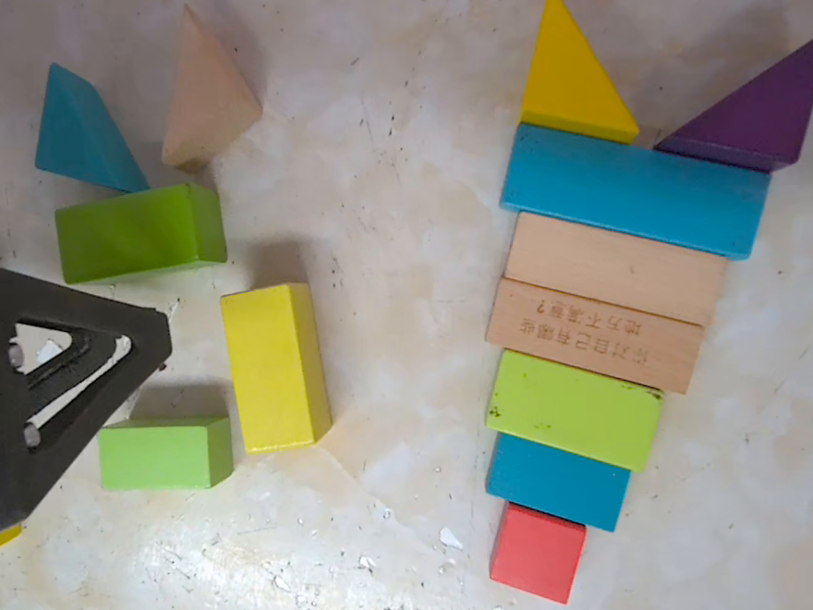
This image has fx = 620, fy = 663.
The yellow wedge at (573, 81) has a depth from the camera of 0.22m.
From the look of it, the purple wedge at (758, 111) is 0.21m from the camera.
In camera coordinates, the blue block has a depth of 0.24m.
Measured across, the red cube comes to 0.03m.
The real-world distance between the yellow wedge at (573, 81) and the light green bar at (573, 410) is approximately 0.11m.
